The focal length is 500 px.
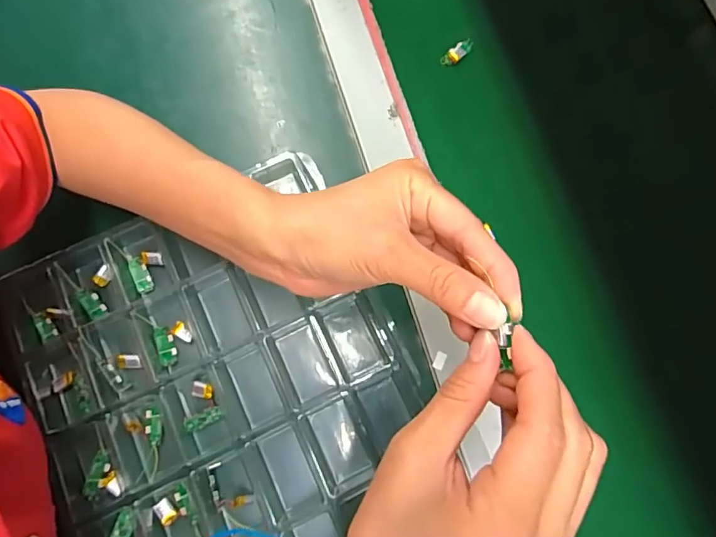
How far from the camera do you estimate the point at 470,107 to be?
0.432 meters

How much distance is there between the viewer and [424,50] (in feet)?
1.435

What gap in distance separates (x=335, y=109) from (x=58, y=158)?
202mm

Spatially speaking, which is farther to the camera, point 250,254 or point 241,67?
point 241,67

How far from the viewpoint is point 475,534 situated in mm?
176

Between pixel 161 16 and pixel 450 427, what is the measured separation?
0.414 metres

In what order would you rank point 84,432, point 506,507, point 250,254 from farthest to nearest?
point 84,432
point 250,254
point 506,507

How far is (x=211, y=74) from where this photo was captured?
409mm

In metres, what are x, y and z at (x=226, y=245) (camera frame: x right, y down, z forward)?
(-0.069, -0.013, 0.265)

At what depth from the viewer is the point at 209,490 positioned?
34.3cm

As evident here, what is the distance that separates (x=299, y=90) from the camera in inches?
16.19

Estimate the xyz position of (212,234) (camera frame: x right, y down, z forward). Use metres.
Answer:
(-0.077, -0.019, 0.267)

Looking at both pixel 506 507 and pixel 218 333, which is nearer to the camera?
pixel 506 507

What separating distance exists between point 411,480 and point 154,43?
15.68 inches

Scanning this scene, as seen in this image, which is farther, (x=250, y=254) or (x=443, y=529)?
(x=250, y=254)

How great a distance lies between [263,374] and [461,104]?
279 mm

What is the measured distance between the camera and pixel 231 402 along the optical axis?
362 mm

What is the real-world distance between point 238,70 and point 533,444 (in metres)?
0.361

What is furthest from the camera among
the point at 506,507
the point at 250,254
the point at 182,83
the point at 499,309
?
the point at 182,83

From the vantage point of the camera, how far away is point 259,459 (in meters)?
0.357

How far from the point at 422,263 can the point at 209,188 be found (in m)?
0.120

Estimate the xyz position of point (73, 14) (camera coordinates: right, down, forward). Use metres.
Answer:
(-0.244, -0.219, 0.417)

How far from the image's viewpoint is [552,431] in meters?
0.184
